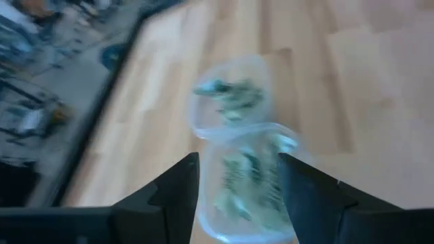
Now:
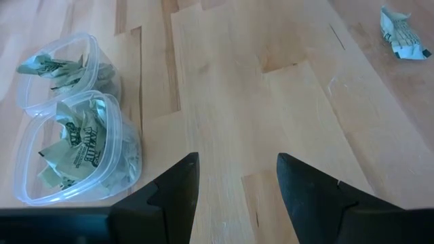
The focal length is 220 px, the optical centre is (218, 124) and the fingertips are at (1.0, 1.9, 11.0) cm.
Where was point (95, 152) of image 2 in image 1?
[279, 196]
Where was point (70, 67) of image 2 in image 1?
[238, 91]
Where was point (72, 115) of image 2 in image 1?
[253, 148]
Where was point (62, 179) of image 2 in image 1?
[245, 216]
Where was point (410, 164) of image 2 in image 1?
out of view
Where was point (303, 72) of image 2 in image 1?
out of view
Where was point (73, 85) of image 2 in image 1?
[242, 110]
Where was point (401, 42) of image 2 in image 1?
out of view
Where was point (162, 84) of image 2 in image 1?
[326, 116]
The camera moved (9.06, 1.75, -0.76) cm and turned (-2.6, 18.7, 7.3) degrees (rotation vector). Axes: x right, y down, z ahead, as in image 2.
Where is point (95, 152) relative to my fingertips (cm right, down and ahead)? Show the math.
Match in image 1: (279, 196)
Lens distortion: small
Corrected for the turn = (279, 196) rotated by (2.6, -18.7, -7.3) degrees = (213, 179)
Shift in x = 213 − 95 = 118 px
Pixels from centre = 213 − 218 = -5 px
Depth = (focal length × move right − pixels from centre × move ahead) / shift = (220 × 9.06 − (-5) × (-0.76)) / 118 = (1993.2 − 3.8) / 118 = 1989.4 / 118 = 16.9 cm
Right of the camera ≈ -9.6 cm
Down from the camera ≈ 2.2 cm
Offset = (right, down, depth) − fingertips = (-9.6, 2.2, 16.9) − (1.0, 1.9, 11.0) = (-10.6, 0.3, 5.9) cm
If I closed now, would that point be between the fingertips? no
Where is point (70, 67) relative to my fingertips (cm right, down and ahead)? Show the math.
Match in image 1: (238, 91)
Lens distortion: small
Corrected for the turn = (238, 91) rotated by (2.6, -18.7, -7.3) degrees = (160, 82)
Shift in x = 160 − 70 = 90 px
Pixels from centre = 160 − 218 = -58 px
Depth = (focal length × move right − pixels from centre × move ahead) / shift = (220 × 9.06 − (-58) × (-0.76)) / 90 = (1993.2 − 44.08) / 90 = 1949.12 / 90 = 21.7 cm
Right of the camera ≈ -14.8 cm
Down from the camera ≈ -5.7 cm
Offset = (right, down, depth) − fingertips = (-14.8, -5.7, 21.7) − (1.0, 1.9, 11.0) = (-15.8, -7.6, 10.7) cm
If I closed now, would that point be between the fingertips? no
